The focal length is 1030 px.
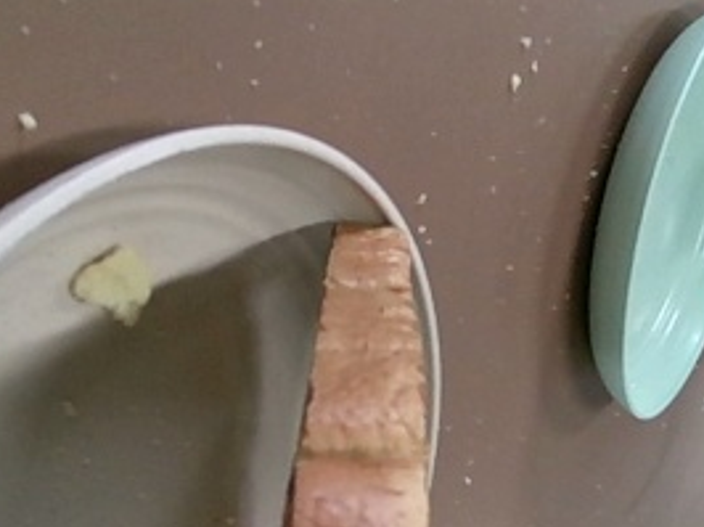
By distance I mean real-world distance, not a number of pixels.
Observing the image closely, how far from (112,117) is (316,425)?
85mm

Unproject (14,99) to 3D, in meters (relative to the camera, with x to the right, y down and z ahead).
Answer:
(-0.056, -0.027, 0.178)

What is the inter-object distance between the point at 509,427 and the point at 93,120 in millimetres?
261

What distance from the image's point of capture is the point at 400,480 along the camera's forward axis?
0.414ft

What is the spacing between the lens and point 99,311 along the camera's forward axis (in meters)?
0.194

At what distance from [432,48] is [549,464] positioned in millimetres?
242

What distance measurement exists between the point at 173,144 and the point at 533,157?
0.205m

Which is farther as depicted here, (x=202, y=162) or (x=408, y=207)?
(x=408, y=207)

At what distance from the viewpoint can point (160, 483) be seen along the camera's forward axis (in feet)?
0.730

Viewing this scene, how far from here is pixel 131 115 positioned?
20.1 cm

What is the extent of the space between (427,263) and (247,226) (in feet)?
0.347

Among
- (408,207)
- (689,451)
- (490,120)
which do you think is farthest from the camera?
(689,451)

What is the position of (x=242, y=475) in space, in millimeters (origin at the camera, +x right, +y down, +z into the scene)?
(-27, 52, 248)

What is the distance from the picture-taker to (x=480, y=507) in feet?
1.322

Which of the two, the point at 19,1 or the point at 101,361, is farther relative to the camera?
the point at 101,361

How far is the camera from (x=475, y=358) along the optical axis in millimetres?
362

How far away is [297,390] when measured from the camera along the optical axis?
261 mm

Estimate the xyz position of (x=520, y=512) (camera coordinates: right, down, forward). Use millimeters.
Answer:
(75, 111, 446)

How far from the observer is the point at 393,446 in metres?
0.135

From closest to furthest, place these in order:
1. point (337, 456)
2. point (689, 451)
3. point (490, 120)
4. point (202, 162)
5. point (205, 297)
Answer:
point (337, 456), point (202, 162), point (205, 297), point (490, 120), point (689, 451)

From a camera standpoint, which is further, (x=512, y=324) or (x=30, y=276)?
(x=512, y=324)

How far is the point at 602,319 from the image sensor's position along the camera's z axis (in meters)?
0.429

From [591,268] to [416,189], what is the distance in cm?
17.0
